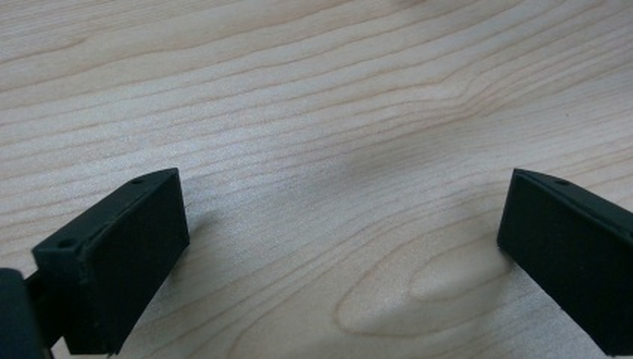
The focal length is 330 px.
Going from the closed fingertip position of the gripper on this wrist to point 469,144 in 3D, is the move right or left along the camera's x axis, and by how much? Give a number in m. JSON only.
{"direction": "right", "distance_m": 0.042}

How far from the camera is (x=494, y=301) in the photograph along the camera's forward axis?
9.0 cm

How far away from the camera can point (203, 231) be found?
0.097m

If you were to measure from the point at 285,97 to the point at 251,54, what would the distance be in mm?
25

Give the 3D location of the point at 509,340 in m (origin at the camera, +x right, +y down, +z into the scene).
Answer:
(0.052, 0.043, 0.086)

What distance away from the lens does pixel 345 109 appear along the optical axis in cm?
11.5

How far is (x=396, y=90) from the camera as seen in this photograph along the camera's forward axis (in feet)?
0.389

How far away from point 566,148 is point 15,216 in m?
0.179

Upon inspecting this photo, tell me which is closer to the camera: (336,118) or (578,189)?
(578,189)

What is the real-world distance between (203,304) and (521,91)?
12.9 centimetres

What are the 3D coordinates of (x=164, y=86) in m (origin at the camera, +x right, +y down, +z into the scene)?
(-0.056, -0.034, 0.119)

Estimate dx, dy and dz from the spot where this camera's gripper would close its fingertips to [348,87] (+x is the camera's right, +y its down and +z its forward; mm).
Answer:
(2, -36, 8)

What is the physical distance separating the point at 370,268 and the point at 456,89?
0.074 m

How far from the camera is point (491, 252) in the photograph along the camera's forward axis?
9.5 cm

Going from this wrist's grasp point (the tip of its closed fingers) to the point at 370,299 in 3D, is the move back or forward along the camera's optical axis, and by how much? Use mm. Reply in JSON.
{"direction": "back", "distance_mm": 22}

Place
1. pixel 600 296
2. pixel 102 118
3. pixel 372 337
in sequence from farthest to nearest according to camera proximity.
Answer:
1. pixel 102 118
2. pixel 372 337
3. pixel 600 296

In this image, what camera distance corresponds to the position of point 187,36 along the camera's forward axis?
0.422 feet

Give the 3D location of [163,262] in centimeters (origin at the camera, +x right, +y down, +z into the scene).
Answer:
(-3.4, 1.8, 7.2)

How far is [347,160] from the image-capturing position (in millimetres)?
107

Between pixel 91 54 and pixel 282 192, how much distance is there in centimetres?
9.5

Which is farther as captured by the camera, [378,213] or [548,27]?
[548,27]

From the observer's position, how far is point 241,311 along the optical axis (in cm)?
8.8

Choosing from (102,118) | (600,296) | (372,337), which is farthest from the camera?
(102,118)

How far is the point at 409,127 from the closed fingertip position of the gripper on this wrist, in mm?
30

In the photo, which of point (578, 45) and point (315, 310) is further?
point (578, 45)

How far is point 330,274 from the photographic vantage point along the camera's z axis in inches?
3.64

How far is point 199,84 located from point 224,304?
0.078 m
